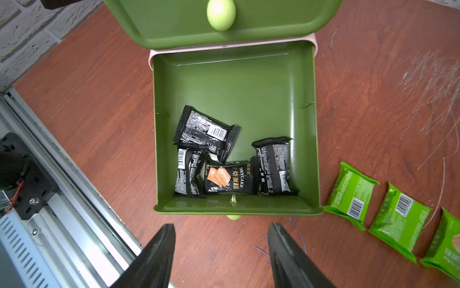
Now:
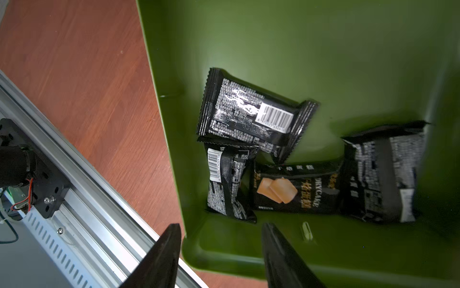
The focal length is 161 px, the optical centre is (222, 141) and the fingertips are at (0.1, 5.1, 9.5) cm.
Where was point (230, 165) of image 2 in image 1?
[190, 157]
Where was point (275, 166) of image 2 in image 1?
[219, 163]
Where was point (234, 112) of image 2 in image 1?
[196, 128]
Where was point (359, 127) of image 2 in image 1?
[259, 139]
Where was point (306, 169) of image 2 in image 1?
[235, 163]
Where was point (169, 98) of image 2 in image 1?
[159, 116]
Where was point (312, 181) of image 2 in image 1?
[238, 169]
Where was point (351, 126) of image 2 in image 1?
[257, 140]
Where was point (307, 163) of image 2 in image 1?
[236, 161]
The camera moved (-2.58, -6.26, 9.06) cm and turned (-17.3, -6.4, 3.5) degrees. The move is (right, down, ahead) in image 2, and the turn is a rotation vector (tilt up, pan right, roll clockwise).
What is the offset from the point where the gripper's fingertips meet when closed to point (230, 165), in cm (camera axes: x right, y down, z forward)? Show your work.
Same point in image 1: (190, 157)
Lens distortion: small
Corrected for the turn = (190, 157) rotated by (17.3, 6.4, -3.5) degrees = (208, 109)
Shift in y = 109 - 165 = -56 px
Pixels from centre = 109 - 141 = -32 px
Depth = (focal length * move down - pixels from centre * move ahead) / shift = (161 * (-6.26) - (-32) * 9.06) / (-56) = (-1007.86 - (-289.92)) / (-56) = -717.94 / (-56) = 12.8 cm
Right of the camera = (x - centre x) * depth / focal length = (230 - 222) * 12.8 / 161 = 0.6 cm
Down from the camera = (y - centre y) * depth / focal length = (165 - 141) * 12.8 / 161 = 1.9 cm
Offset = (right, down, depth) - fingertips = (0.6, 1.9, 12.8) - (0.1, 5.1, 9.5) = (0.5, -3.2, 3.3) cm
Would closing now pinch that exact spot? no
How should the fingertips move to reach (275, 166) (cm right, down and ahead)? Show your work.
Same point in image 1: (219, 163)
Lens distortion: small
Corrected for the turn = (219, 163) rotated by (17.3, 6.4, -3.5) degrees = (237, 114)
Shift in y = 114 - 166 = -52 px
Pixels from centre = 114 - 141 = -27 px
Depth = (focal length * move down - pixels from centre * move ahead) / shift = (161 * (-6.26) - (-27) * 9.06) / (-52) = (-1007.86 - (-244.62)) / (-52) = -763.24 / (-52) = 14.7 cm
Right of the camera ≈ 4.8 cm
Down from the camera ≈ 2.1 cm
Offset = (right, down, depth) - fingertips = (4.8, 2.1, 14.7) - (0.1, 5.1, 9.5) = (4.7, -3.0, 5.2) cm
Would closing now pinch that exact spot? no
